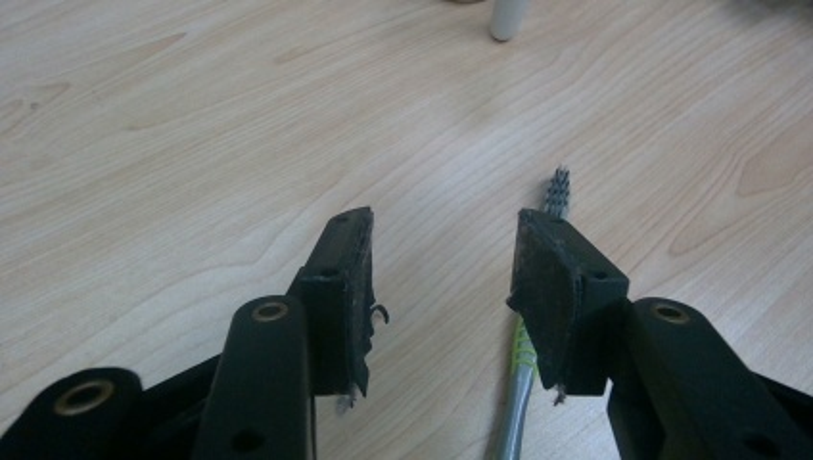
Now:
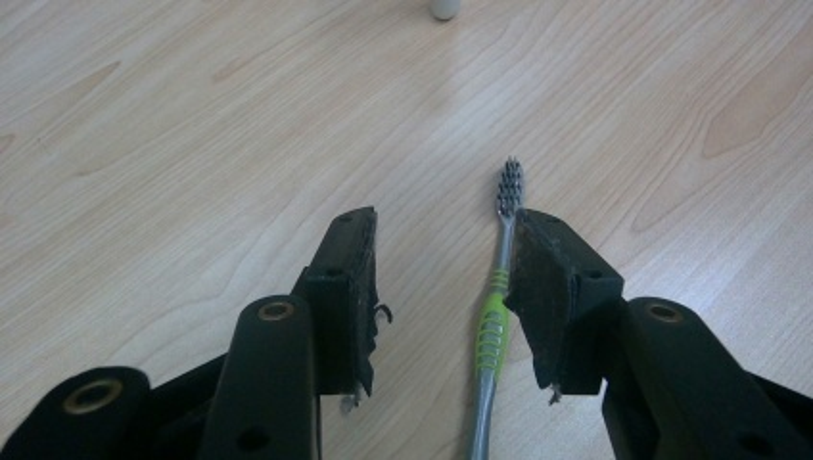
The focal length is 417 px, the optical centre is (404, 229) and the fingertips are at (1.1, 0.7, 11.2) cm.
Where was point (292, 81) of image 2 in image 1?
[351, 73]
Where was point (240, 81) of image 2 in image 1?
[301, 66]
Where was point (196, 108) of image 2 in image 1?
[255, 84]
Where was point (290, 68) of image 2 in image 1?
[350, 61]
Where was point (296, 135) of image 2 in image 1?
[350, 121]
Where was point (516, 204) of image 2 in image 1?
[564, 210]
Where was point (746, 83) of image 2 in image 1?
[778, 134]
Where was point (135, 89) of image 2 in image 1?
[197, 59]
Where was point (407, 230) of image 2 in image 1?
[451, 224]
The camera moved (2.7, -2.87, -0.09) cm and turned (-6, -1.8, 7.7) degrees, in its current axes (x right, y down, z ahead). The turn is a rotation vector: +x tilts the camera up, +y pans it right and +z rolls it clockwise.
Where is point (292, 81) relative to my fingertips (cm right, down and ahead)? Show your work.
In image 1: (351, 73)
Lens distortion: small
With the camera's turn undone = (351, 73) rotated by (6, 1.8, -7.7) degrees = (338, 30)
Disparity in y = 30 - 81 = -51 px
Pixels from centre = 30 - 229 = -199 px
Depth = (focal length * move down - pixels from centre * move ahead) / disparity = (417 * (-2.87) - (-199) * (-0.09)) / (-51) = (-1196.79 - 17.91) / (-51) = -1214.7 / (-51) = 23.8 cm
Right of the camera = (x - centre x) * depth / focal length = (292 - 404) * 23.8 / 417 = -6.4 cm
Down from the camera = (y - centre y) * depth / focal length = (81 - 229) * 23.8 / 417 = -8.4 cm
From the fingertips = (right, down, depth) - fingertips = (-6.4, -8.4, 23.8) - (1.1, 0.7, 11.2) = (-7.5, -9.1, 12.6) cm
Would the fingertips close on that exact spot? no
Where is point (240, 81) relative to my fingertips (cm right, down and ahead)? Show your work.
In image 1: (301, 66)
Lens distortion: small
With the camera's turn undone = (301, 66) rotated by (6, 1.8, -7.7) degrees = (286, 30)
Disparity in y = 30 - 81 = -51 px
Pixels from centre = 30 - 229 = -199 px
Depth = (focal length * move down - pixels from centre * move ahead) / disparity = (417 * (-2.87) - (-199) * (-0.09)) / (-51) = (-1196.79 - 17.91) / (-51) = -1214.7 / (-51) = 23.8 cm
Right of the camera ~ -9.5 cm
Down from the camera ~ -8.6 cm
From the fingertips = (right, down, depth) - fingertips = (-9.5, -8.6, 23.8) - (1.1, 0.7, 11.2) = (-10.6, -9.3, 12.6) cm
Would the fingertips close on that exact spot? no
